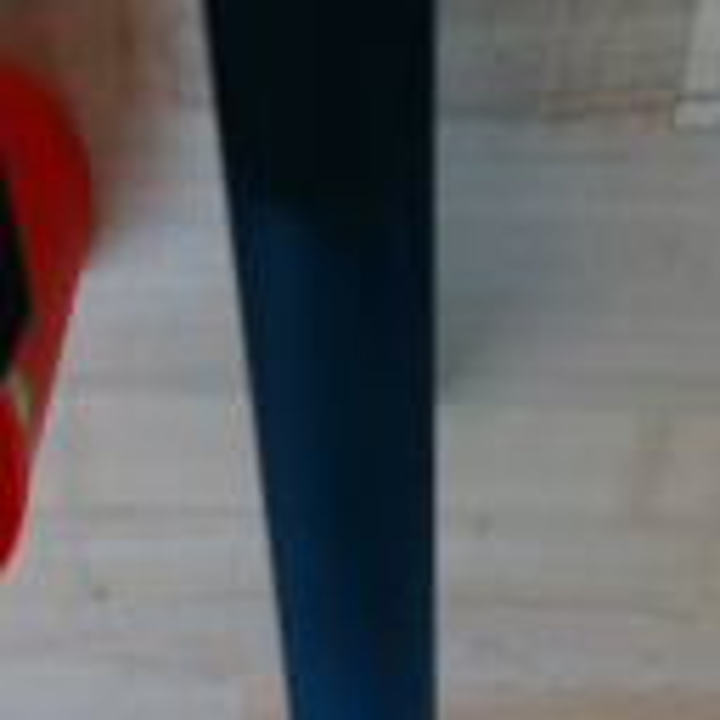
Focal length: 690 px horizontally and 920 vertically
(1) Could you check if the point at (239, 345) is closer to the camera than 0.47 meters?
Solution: Yes.
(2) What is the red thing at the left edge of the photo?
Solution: A rounded red object with a black part
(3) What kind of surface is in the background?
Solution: A pale wooden surface
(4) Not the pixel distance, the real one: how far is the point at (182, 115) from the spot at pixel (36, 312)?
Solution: 0.060 meters.
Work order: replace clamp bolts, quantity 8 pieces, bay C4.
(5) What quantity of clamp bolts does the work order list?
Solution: The work order lists 8 pieces.
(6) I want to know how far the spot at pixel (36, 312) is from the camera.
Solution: 0.155 meters.
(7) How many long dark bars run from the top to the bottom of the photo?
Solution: There is one long dark bar.
